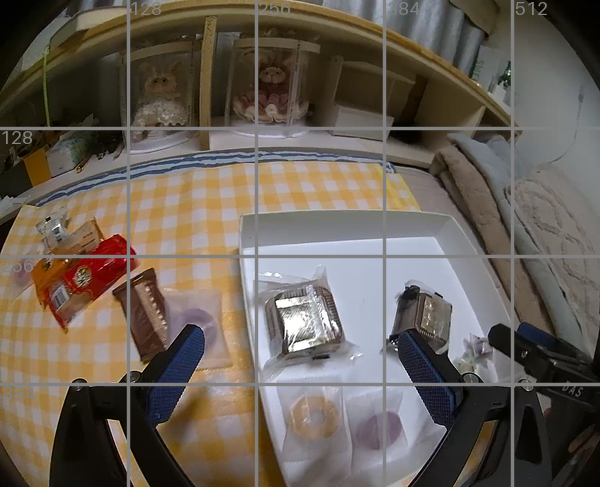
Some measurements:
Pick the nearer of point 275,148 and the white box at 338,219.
The white box at 338,219.
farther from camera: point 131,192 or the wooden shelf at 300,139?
The wooden shelf at 300,139.
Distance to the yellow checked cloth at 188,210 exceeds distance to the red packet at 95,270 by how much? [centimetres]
Around 7.6 centimetres.
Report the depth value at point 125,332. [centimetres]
Around 16.3 centimetres.
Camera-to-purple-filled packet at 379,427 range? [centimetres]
Around 16.0 centimetres.
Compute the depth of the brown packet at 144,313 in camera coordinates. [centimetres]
Around 17.8 centimetres.
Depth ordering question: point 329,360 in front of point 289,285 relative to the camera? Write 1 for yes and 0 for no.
1
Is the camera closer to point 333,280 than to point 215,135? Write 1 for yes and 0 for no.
1
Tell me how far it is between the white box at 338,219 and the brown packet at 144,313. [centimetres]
Around 21.4 centimetres.
